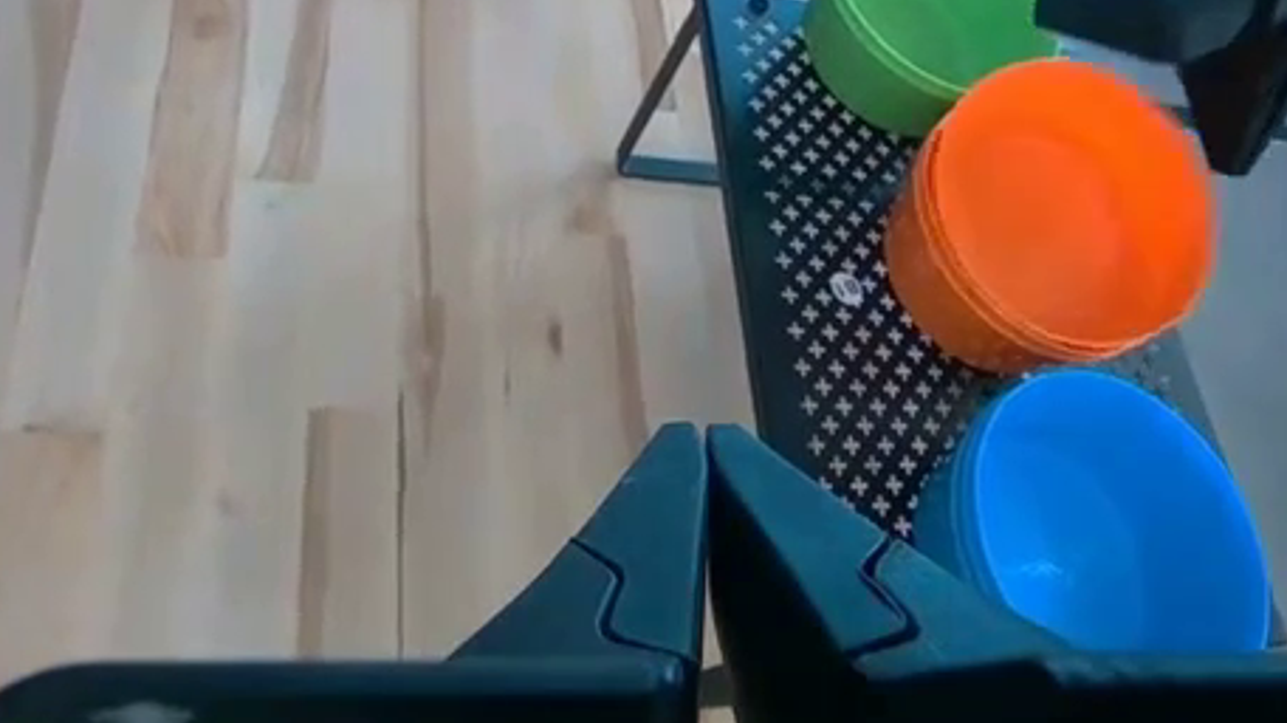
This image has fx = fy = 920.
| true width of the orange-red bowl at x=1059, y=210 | 12.2 cm |
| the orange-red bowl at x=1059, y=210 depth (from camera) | 41.2 cm |
